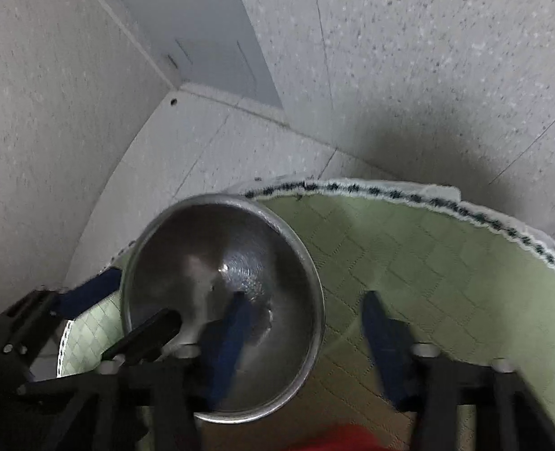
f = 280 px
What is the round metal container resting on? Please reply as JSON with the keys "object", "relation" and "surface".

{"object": "round metal container", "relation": "on", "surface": "green mat"}

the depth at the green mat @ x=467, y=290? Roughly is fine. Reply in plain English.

Relative to the camera, the green mat @ x=467, y=290 sits at a depth of 13 cm.

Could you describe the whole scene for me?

A round, shiny metal container, seen from above, stands on a pale green quilted-looking surface with a patterned dark and white trim. Dark, blurry gripper parts reach in from the bottom and left, with a bit of something red at the bottom edge. Behind it all are light, speckled grey surfaces.

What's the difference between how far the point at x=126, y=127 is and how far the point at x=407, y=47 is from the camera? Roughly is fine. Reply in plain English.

The difference in camera distance, the point at x=126, y=127 minus the point at x=407, y=47, is 92 cm.

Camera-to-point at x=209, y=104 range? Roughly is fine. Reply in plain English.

In this image, the depth of the point at x=209, y=104 is roughly 138 cm.

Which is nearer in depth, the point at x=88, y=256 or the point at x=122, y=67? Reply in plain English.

Between the point at x=88, y=256 and the point at x=122, y=67, the one that comes first in depth is the point at x=122, y=67.

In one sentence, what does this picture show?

It shows a close-up view past dark gripper parts of a round metal container on a green mat with a decorative border.

